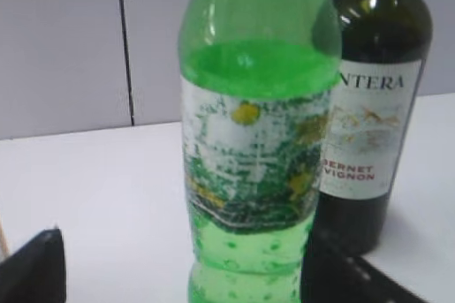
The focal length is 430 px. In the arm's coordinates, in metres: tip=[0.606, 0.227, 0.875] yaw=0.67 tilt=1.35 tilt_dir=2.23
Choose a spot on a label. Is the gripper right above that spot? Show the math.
Label: at (373, 95)
Spot straight below the gripper: below the picture
Offset right in the picture ≈ 0.099 m
Offset up in the picture ≈ 0.119 m
Picture right, in the arm's axes = (cos(yaw), sin(yaw)) = (cos(0.67), sin(0.67)) = (0.784, 0.621)
Picture up, in the arm's axes = (-sin(yaw), cos(yaw)) = (-0.621, 0.784)
Move = offset right × picture right + offset up × picture up = 0.099 × (0.784, 0.621) + 0.119 × (-0.621, 0.784) = (0.004, 0.155) m
Goal = tip + move = (0.606, 0.227) + (0.004, 0.155) = (0.610, 0.382) m
Distance to move = √(0.004² + 0.155²) = 0.155 m
Lined up (within 0.02 m)? 0.155 ≥ 0.02, so no
